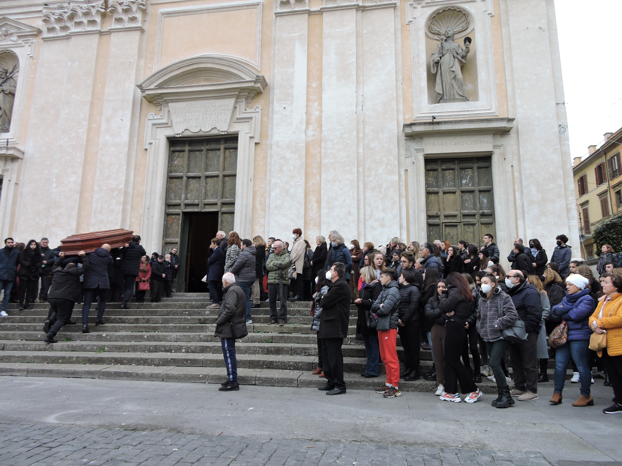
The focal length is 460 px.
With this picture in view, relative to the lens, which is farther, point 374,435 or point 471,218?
point 471,218

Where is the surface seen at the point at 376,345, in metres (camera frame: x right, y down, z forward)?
(0.97, 1.67, 6.86)

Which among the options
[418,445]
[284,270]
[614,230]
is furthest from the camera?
[614,230]

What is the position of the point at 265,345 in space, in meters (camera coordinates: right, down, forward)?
(-0.79, 1.94, 8.02)

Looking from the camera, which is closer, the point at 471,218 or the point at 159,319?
the point at 159,319

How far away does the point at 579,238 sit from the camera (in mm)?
11367

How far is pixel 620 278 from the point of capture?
215 inches

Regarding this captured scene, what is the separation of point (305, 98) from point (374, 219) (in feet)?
13.6

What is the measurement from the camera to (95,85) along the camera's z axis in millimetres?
14711

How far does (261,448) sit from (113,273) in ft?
24.8

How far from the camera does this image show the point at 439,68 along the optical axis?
13.2 meters

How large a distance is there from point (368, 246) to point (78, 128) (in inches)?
397

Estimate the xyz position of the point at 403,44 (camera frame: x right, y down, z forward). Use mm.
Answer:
(2699, -5521, 13547)

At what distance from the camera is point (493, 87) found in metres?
12.8

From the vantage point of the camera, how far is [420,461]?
3.89 meters

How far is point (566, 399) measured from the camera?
6012mm

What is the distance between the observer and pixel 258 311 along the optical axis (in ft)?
32.6

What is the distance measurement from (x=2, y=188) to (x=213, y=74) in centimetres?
748

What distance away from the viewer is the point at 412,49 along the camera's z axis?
44.1 ft

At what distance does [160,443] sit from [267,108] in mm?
11051

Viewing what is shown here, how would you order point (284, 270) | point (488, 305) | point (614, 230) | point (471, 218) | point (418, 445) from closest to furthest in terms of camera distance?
point (418, 445) → point (488, 305) → point (284, 270) → point (471, 218) → point (614, 230)

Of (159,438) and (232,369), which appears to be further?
(232,369)

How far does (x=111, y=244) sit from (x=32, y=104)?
756cm
